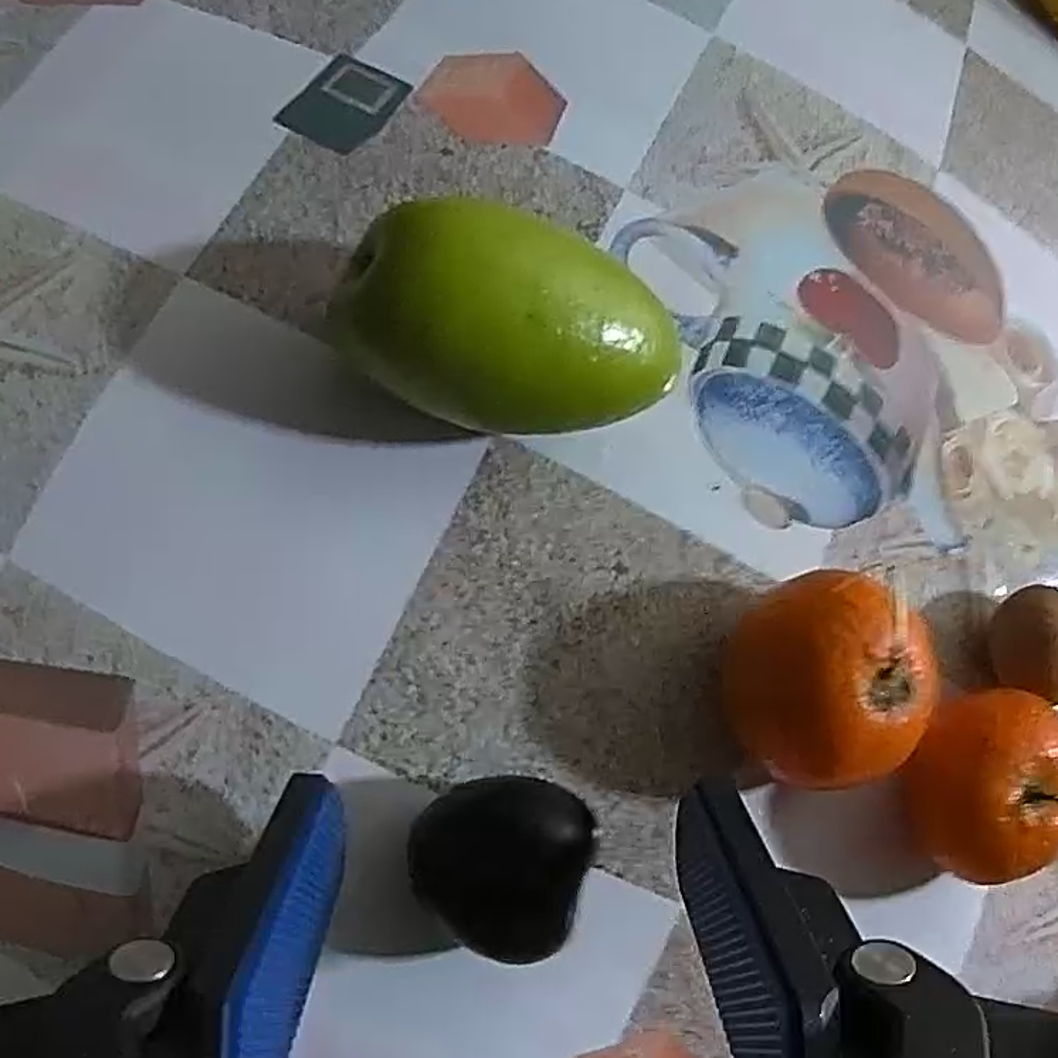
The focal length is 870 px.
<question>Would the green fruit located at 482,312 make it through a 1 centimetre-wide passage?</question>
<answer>No</answer>
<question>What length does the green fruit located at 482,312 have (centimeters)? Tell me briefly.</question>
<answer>The real-world length of the green fruit located at 482,312 comes to approximately 5.3 centimetres.</answer>
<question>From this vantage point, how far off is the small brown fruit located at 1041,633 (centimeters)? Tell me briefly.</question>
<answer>The camera is separated from the small brown fruit located at 1041,633 by 14.6 centimetres.</answer>
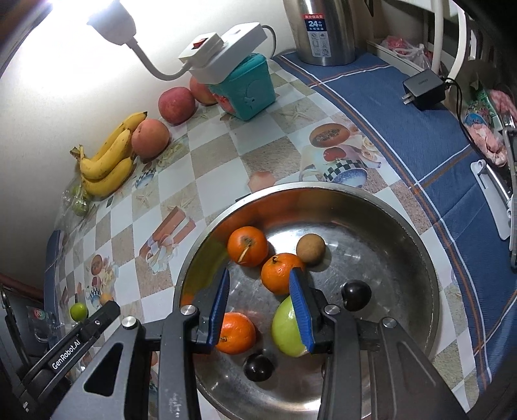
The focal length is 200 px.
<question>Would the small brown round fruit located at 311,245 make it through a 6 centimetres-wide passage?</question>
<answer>Yes</answer>
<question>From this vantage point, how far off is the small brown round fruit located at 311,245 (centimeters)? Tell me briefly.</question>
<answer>The camera is separated from the small brown round fruit located at 311,245 by 16.0 centimetres.</answer>
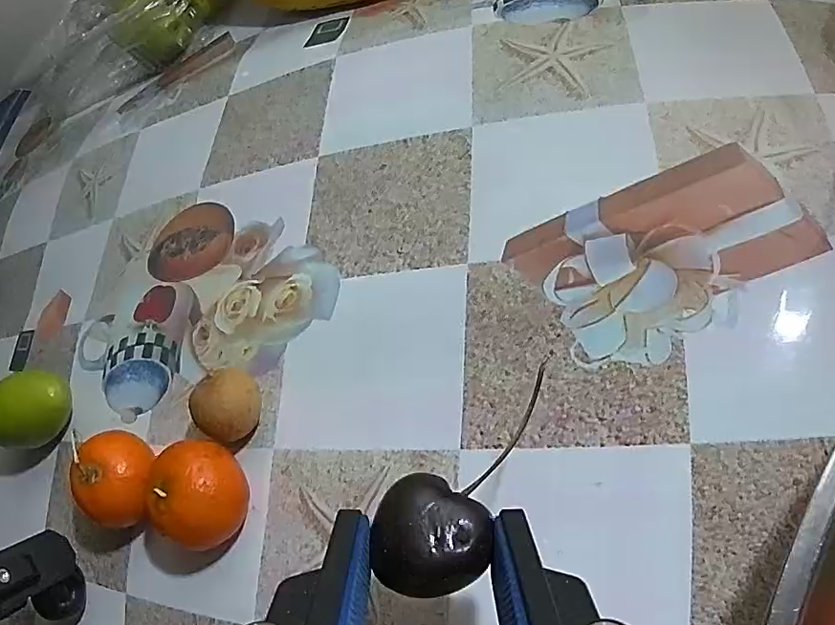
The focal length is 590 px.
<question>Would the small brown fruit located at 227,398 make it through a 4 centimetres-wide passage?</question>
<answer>Yes</answer>
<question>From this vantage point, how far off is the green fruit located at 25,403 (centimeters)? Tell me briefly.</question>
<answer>The camera is separated from the green fruit located at 25,403 by 21.9 centimetres.</answer>
